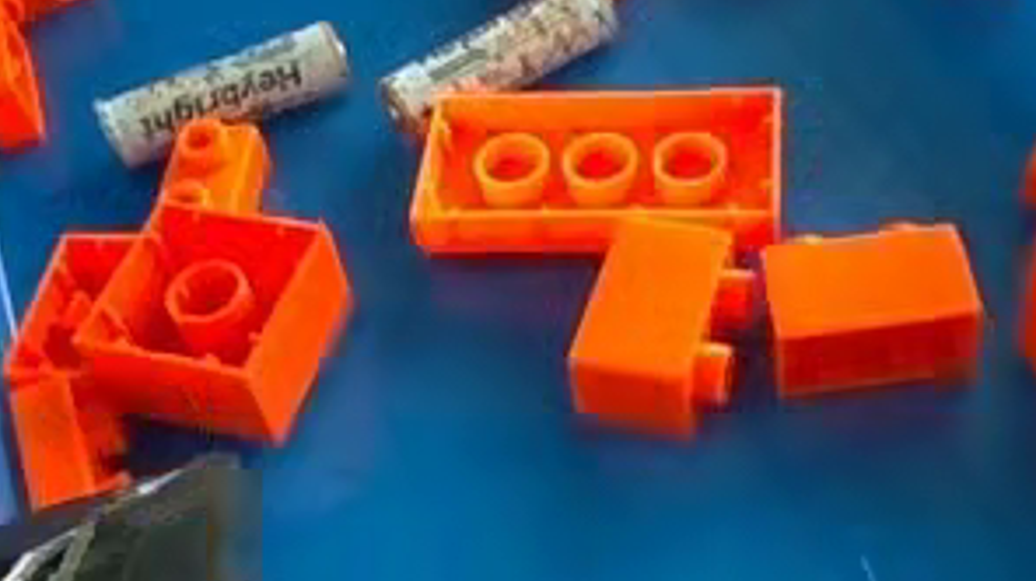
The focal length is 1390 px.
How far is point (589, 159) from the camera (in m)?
0.238
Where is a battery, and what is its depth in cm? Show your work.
Pixel: (299, 68)
Edge pixels: (108, 138), (344, 50)
Apparent span = sqrt((344 - 108)^2 + (138 - 50)^2) = 252 px
Real span: about 4.6 cm
Distance = focal length * real span / apparent span = 1390 * 4.6 / 252 = 25.4 cm
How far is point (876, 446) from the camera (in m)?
0.205
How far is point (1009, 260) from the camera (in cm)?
22.3
